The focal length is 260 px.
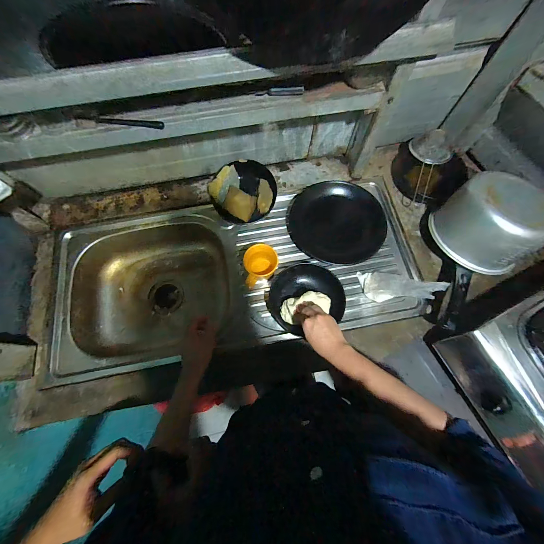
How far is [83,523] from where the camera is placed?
0.336 metres

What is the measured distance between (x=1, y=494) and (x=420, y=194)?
1.146 m

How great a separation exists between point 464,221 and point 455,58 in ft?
1.212

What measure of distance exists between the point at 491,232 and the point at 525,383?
308 mm

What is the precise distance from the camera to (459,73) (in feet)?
2.023

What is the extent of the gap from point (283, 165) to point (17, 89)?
1.872 ft

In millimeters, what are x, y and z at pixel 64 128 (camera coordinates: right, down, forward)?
(-382, -264, 478)

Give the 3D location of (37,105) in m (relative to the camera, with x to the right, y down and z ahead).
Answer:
(-0.375, -0.265, 0.416)

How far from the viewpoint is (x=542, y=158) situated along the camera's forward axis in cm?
60.6

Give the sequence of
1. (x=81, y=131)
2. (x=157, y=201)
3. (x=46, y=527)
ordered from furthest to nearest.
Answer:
(x=157, y=201) → (x=81, y=131) → (x=46, y=527)

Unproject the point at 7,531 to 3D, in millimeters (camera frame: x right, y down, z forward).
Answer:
(-522, 512, 494)

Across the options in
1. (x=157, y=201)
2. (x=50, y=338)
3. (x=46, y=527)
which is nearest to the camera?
(x=46, y=527)

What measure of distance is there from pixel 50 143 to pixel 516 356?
990mm

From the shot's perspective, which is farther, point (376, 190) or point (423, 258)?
point (376, 190)

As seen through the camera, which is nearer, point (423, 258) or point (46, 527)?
point (46, 527)

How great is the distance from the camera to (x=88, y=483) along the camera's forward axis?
0.356 metres

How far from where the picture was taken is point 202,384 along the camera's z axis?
513mm

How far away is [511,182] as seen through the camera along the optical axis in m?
0.584

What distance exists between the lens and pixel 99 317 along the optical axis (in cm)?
70.5

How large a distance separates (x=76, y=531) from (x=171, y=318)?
1.555ft

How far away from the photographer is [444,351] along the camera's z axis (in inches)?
22.77

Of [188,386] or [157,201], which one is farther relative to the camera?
[157,201]

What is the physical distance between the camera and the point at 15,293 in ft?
1.918
